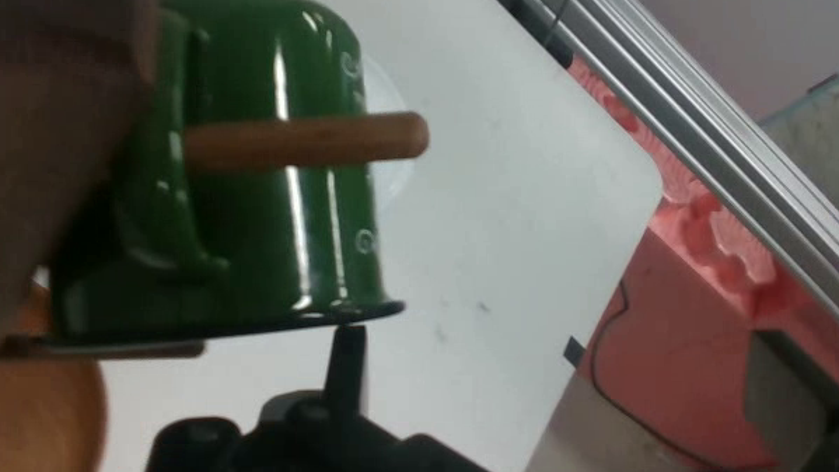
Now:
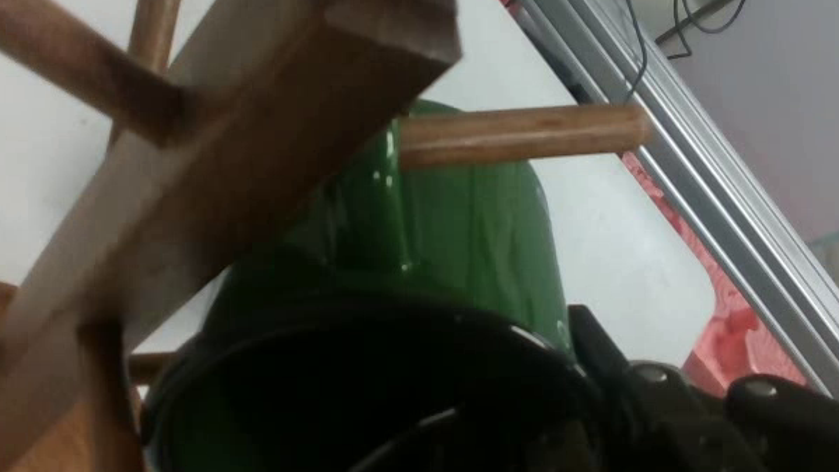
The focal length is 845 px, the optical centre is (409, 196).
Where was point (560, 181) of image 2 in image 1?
[502, 93]
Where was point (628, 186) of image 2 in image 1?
[568, 90]
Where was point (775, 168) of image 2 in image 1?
[720, 54]
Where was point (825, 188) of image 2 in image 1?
[770, 66]
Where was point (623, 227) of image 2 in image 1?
[568, 129]
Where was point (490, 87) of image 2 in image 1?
[423, 11]
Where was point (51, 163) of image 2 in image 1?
out of view
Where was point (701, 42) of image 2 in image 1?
out of view
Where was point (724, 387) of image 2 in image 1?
[695, 269]
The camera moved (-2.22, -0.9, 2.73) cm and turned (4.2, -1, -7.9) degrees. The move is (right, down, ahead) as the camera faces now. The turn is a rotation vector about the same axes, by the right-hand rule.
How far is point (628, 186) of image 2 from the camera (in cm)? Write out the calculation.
Match in image 1: (568, 90)
Lens distortion: small
Corrected for the turn = (568, 90) rotated by (-4.2, 1, 7.9) degrees = (591, 176)
Parallax in x = 591 - 628 = -37 px
Pixels from centre = 591 - 409 = 182 px
Depth = (focal length * move right - pixels from centre * move ahead) / parallax = (845 * (-2.22) - 182 * 2.73) / (-37) = (-1875.9 - 496.86) / (-37) = -2372.76 / (-37) = 64.1 cm
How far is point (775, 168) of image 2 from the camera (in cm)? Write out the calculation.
Match in image 1: (720, 54)
Lens distortion: small
Corrected for the turn = (720, 54) rotated by (-4.2, 1, 7.9) degrees = (747, 161)
Parallax in x = 747 - 775 = -28 px
Pixels from centre = 747 - 409 = 338 px
Depth = (focal length * move right - pixels from centre * move ahead) / parallax = (845 * (-2.22) - 338 * 2.73) / (-28) = (-1875.9 - 922.74) / (-28) = -2798.64 / (-28) = 100.0 cm
